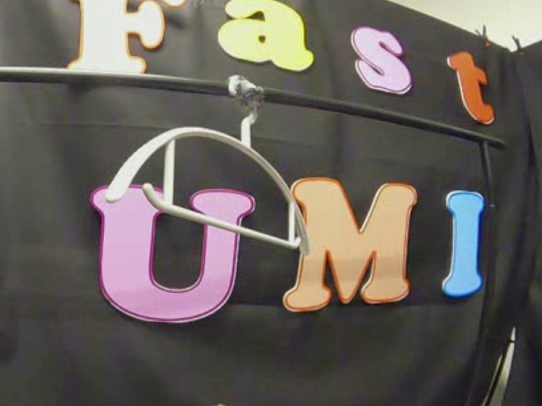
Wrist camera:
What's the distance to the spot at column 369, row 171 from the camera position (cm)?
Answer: Maybe 92.6 cm.
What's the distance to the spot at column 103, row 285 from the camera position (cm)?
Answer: Maybe 69.2 cm.
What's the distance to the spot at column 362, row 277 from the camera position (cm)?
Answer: Maybe 87.7 cm.
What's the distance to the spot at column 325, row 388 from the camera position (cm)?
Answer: Maybe 83.0 cm.
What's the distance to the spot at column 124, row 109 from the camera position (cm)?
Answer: Maybe 75.2 cm.
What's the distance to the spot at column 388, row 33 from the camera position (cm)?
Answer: Maybe 107.4 cm.
